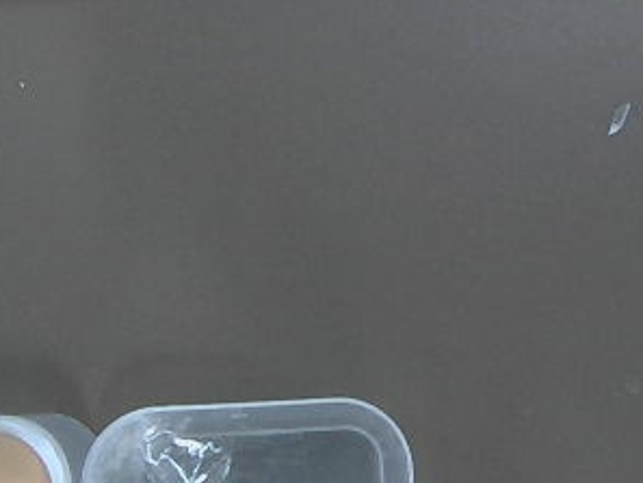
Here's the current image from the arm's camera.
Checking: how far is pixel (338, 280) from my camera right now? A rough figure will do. About 35 centimetres.
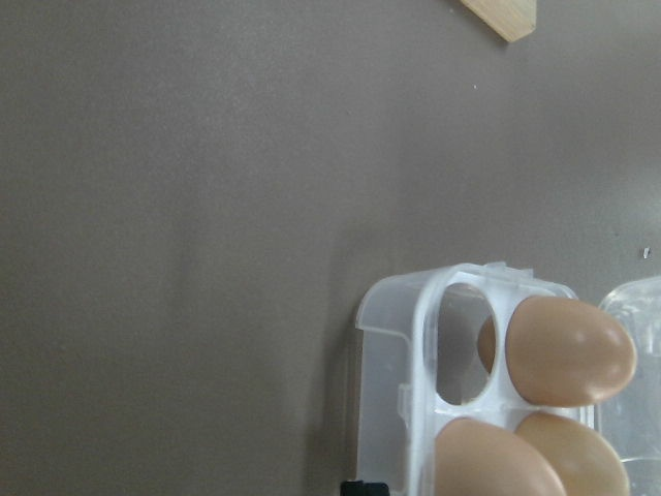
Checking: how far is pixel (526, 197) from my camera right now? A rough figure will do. About 27 centimetres.
